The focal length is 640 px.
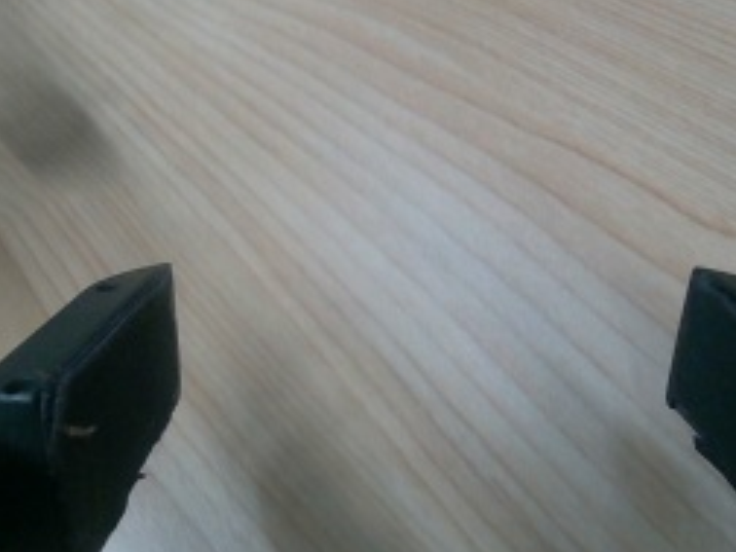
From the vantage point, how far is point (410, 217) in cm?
14.5

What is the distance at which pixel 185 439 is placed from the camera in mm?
122

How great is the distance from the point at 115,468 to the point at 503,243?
0.303 ft

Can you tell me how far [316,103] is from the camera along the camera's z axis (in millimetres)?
171

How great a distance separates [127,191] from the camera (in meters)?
0.16

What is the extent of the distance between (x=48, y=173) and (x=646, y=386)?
0.15 metres

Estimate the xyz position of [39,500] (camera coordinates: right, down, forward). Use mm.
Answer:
(-33, 22, 62)

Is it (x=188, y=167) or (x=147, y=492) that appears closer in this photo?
(x=147, y=492)

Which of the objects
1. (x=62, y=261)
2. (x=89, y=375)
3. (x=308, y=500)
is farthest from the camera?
(x=62, y=261)

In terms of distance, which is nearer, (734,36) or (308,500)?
(308,500)

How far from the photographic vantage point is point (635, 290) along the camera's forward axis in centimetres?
12.8

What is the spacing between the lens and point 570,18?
0.584 ft

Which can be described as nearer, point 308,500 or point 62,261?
point 308,500

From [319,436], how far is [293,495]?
0.038 ft

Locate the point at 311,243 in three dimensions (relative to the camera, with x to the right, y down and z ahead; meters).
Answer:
(-0.013, -0.007, 0.144)

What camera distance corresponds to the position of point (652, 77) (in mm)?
161

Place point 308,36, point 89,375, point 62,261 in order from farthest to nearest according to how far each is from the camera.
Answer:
point 308,36 → point 62,261 → point 89,375

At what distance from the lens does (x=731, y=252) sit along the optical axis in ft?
0.43

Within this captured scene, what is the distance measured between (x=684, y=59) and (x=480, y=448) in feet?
0.38

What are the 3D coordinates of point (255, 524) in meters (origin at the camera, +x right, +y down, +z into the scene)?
(-0.020, 0.044, 0.111)

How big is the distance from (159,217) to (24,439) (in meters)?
0.10

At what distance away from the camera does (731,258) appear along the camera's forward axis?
0.13m

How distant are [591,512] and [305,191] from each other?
0.09 meters
